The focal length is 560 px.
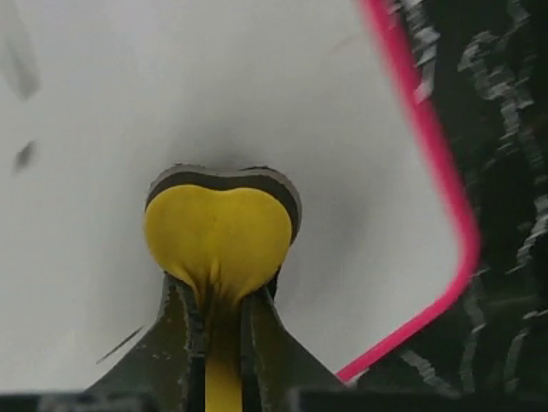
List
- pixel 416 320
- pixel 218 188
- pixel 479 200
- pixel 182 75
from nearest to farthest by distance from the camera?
pixel 218 188 < pixel 182 75 < pixel 416 320 < pixel 479 200

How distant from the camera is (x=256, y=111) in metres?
0.163

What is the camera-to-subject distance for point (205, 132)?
0.525 feet

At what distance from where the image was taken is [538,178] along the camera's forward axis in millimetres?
245

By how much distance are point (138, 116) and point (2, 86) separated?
0.035 metres

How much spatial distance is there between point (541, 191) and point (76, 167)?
0.624ft

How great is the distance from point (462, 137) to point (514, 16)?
0.063 metres

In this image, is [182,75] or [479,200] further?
[479,200]

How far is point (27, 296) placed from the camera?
15.7 cm

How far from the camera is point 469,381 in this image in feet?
0.746

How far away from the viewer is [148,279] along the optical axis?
0.551 feet

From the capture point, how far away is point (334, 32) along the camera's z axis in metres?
0.162

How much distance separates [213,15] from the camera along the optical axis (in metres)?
0.148

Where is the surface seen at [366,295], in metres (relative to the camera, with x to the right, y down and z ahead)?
(0.033, 0.032, 0.205)

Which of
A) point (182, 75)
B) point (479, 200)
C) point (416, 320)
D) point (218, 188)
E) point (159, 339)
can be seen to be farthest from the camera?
point (479, 200)

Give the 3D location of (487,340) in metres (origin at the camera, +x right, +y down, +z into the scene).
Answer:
(0.086, 0.054, 0.231)

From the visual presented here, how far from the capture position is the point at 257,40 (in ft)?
0.509

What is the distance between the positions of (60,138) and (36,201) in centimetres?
1.9

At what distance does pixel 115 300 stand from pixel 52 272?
2.1cm

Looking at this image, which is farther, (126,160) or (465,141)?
(465,141)

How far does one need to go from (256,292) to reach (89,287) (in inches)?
2.33

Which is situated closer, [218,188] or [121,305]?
[218,188]

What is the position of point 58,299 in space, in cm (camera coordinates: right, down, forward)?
(-6.3, 2.7, 16.0)
